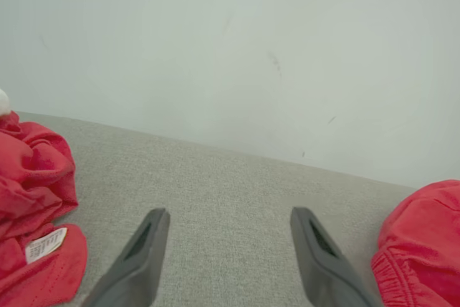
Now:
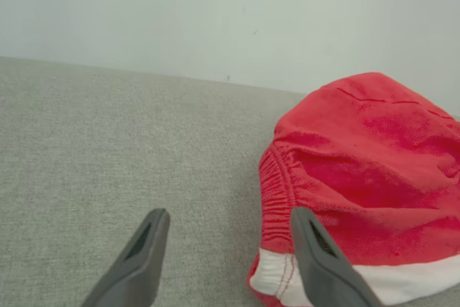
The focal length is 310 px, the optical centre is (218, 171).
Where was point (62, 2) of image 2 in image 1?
[174, 83]
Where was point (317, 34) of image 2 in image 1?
[394, 123]
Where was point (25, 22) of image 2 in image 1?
[142, 97]
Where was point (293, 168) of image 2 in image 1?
[409, 276]
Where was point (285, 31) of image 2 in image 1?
[362, 118]
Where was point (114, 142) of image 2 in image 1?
[236, 221]
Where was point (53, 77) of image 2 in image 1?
[180, 155]
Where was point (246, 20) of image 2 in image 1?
[327, 107]
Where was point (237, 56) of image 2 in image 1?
[315, 137]
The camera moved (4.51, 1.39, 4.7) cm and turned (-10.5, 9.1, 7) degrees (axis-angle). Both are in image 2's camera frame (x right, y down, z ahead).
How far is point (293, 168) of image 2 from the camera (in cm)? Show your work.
Same point in image 1: (409, 276)
Lens distortion: small
Corrected for the turn = (409, 276) rotated by (10.5, -9.1, -7) degrees = (348, 192)
Parallax in x = 348 - 293 = 55 px
Pixels from centre = 348 - 218 = 130 px
Depth = (focal length · move right - pixels from centre · move ahead) / parallax = (310 · 4.51 - 130 · 4.7) / 55 = (1398.1 - 611) / 55 = 787.1 / 55 = 14.3 cm
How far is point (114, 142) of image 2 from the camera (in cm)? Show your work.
Same point in image 1: (236, 221)
Lens distortion: small
Corrected for the turn = (236, 221) rotated by (10.5, -9.1, -7) degrees = (189, 164)
Parallax in x = 189 - 114 = 75 px
Pixels from centre = 189 - 218 = -29 px
Depth = (focal length · move right - pixels from centre · move ahead) / parallax = (310 · 4.51 - (-29) · 4.7) / 75 = (1398.1 - (-136.3)) / 75 = 1534.4 / 75 = 20.5 cm
